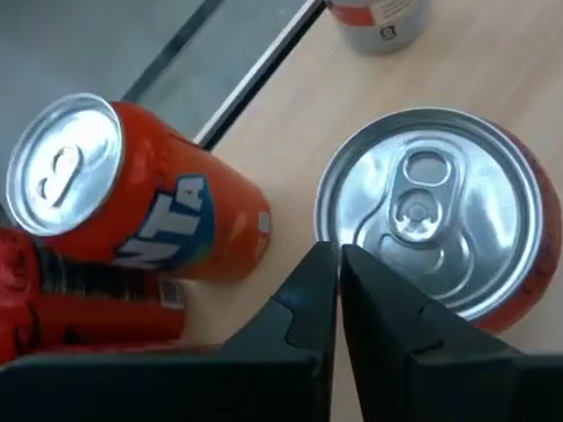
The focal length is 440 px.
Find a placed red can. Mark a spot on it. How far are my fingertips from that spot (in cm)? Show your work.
Where the fingertips would meet: pixel (339, 262), depth ≈ 11.0 cm
Placed red can: pixel (131, 201), depth ≈ 15.2 cm
Ahead = object depth − fingertip depth = 15.2 − 11.0 = 4.2 cm
Right of the fingertips ≈ -6.9 cm
Down from the fingertips ≈ -1.4 cm
Distance = √(ahead² + right² + down²) = √(4.2² + (-6.9)² + (-1.4)²) = 8.2 cm
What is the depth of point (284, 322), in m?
0.065
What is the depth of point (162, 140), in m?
0.167
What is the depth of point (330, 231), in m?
0.118
